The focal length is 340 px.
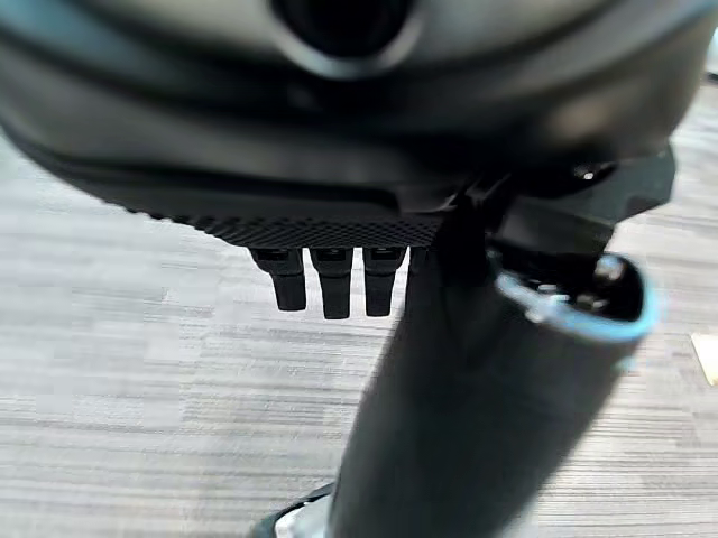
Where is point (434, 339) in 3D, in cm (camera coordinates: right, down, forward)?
(1.3, 1.3, 7.6)

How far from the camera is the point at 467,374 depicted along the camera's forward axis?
70 mm

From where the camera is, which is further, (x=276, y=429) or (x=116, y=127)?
(x=276, y=429)

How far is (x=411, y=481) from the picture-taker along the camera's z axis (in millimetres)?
92

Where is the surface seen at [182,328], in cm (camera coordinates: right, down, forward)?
(-38.3, 9.3, 67.7)

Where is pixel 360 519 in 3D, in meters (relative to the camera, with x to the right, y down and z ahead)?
(-0.005, 0.081, 0.116)

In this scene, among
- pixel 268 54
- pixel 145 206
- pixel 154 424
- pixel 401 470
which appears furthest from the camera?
pixel 154 424

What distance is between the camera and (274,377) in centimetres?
64.7

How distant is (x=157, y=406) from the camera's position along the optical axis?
0.612 m

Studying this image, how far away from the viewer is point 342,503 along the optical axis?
12.6cm

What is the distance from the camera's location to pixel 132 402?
0.614 m

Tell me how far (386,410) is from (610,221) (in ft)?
0.226

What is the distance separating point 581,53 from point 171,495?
0.748m

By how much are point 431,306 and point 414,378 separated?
0.061 feet

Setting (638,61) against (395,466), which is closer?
(638,61)

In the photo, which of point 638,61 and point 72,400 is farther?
point 72,400

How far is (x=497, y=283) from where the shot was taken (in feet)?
0.210

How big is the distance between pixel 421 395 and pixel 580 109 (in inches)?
2.49

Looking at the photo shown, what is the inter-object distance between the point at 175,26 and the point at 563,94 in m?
0.052

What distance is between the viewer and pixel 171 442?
588 mm

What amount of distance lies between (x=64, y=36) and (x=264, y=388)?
0.661m

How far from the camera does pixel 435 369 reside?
0.249 ft

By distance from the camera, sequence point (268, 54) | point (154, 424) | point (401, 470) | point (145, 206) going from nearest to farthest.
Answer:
point (268, 54) < point (145, 206) < point (401, 470) < point (154, 424)
